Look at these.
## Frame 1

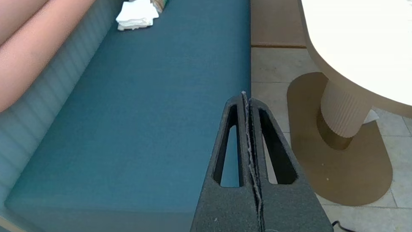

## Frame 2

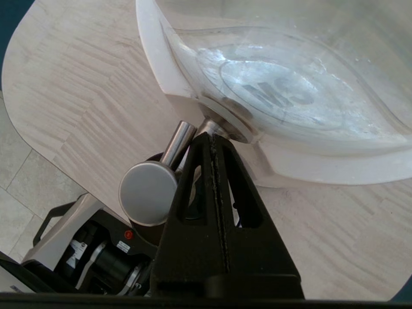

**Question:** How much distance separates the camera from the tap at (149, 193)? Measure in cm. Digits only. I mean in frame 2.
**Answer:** 12.4

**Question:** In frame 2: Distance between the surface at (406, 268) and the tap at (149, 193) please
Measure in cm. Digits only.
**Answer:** 36.6

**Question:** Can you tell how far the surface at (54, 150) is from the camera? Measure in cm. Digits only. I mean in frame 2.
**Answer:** 39.5

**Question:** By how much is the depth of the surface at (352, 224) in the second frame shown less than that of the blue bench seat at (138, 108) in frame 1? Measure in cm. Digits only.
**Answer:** 40.4

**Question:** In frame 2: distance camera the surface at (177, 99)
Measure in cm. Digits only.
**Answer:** 13.9

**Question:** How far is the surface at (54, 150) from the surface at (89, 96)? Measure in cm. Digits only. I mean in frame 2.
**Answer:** 9.5

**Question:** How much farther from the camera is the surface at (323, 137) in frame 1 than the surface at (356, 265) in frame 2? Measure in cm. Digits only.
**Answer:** 82.4

